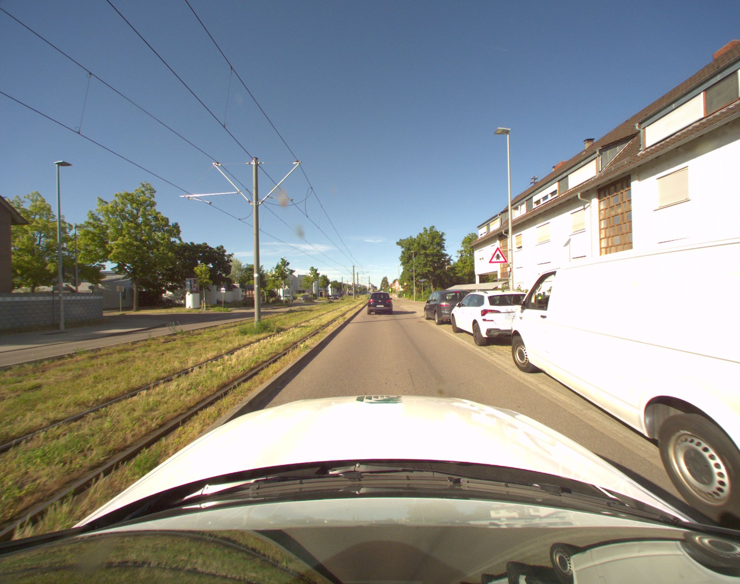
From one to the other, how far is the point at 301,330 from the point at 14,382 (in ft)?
24.8

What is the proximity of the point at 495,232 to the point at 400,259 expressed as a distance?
85.4 feet

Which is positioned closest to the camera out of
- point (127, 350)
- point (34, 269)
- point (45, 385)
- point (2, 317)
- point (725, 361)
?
point (725, 361)

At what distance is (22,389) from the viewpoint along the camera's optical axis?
4.87 m

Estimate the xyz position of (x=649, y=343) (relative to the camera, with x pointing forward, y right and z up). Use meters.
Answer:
(2.22, 2.19, -0.42)

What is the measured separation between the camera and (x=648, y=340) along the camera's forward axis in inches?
87.9

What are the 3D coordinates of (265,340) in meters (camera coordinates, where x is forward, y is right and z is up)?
(9.04, -3.57, -1.62)

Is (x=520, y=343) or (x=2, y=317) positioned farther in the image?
(x=2, y=317)

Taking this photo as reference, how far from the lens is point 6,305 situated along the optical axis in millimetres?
12690

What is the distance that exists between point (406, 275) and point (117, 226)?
41075 mm

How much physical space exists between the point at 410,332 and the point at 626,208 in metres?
12.4

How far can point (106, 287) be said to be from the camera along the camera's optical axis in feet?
136

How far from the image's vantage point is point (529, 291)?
16.1 ft

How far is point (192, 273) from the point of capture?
120ft

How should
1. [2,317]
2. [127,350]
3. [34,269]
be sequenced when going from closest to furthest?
[127,350]
[2,317]
[34,269]

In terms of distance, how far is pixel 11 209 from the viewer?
17.3 m

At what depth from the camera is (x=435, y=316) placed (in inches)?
528

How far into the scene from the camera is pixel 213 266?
3727 cm

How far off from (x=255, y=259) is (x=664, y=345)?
11.9 m

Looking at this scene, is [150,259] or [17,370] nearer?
[17,370]

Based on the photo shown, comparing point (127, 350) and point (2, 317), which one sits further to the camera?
point (2, 317)

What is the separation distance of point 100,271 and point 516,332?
1958 inches

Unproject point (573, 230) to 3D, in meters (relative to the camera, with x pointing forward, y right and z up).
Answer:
(17.14, 12.26, 3.65)
